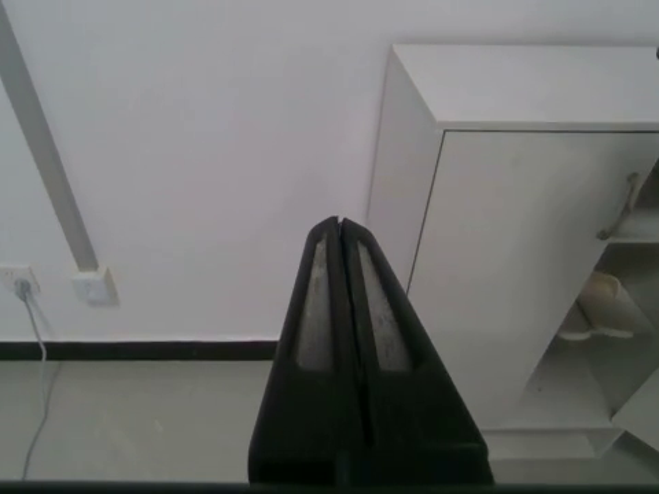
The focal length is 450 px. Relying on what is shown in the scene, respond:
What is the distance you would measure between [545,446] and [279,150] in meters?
0.987

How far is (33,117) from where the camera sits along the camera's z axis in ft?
2.526

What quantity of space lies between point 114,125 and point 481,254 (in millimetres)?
671

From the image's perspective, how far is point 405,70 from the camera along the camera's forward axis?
2.146 feet

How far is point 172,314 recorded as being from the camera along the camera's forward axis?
1123 mm

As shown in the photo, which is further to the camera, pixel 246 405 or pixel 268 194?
pixel 246 405

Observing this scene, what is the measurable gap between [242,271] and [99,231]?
323 millimetres

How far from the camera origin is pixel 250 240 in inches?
39.12

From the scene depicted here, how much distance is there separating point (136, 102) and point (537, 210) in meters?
0.676

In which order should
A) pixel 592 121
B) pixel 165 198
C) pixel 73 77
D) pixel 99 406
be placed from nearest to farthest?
1. pixel 592 121
2. pixel 73 77
3. pixel 165 198
4. pixel 99 406

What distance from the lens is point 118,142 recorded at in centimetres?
82.6

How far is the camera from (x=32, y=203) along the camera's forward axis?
89.0 cm

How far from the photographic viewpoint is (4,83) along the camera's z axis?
2.361 ft

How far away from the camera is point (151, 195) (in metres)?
0.903

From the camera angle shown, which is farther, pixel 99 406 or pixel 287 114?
pixel 99 406

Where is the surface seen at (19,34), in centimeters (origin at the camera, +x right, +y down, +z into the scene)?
(-50.5, -34.6, 70.4)

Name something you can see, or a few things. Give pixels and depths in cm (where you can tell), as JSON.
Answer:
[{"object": "grey cable duct", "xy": [30, 124]}, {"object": "wall socket", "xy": [14, 273], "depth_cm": 99.5}, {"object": "grey cord", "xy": [41, 371]}]

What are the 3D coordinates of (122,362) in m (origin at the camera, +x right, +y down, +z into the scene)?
(-0.569, 0.319, 1.195)
